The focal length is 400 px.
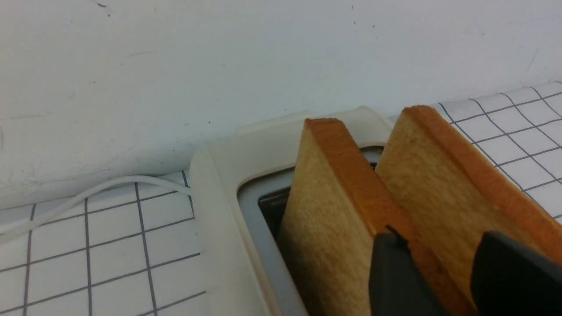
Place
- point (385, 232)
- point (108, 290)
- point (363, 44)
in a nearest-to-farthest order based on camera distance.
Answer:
1. point (385, 232)
2. point (108, 290)
3. point (363, 44)

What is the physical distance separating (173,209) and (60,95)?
13.5 cm

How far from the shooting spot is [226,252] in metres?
0.159

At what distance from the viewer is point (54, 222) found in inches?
14.08

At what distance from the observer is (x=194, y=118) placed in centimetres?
36.2

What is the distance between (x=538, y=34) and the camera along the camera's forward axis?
0.446m

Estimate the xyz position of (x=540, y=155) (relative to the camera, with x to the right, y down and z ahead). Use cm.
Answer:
(28.7, -0.9, 44.6)

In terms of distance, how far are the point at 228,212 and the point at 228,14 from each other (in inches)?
7.49

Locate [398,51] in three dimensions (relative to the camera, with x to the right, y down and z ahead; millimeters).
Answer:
(113, -110, 393)

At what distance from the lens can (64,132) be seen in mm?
326

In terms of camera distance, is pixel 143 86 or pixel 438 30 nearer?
pixel 143 86

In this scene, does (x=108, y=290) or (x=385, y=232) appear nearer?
(x=385, y=232)

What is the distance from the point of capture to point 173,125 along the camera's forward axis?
36.0 cm

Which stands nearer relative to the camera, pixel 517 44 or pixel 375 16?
pixel 375 16

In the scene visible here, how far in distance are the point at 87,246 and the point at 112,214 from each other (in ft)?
0.118

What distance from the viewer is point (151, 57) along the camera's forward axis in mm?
305

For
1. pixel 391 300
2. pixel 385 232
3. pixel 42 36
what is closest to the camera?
pixel 391 300

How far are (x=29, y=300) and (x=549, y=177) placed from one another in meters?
0.498

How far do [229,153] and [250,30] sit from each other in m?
0.160

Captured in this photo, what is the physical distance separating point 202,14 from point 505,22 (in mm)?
316

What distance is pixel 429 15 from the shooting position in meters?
0.372

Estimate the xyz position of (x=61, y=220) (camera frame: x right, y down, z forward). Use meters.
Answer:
(-0.200, 0.051, 0.359)

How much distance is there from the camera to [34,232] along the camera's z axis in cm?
34.9
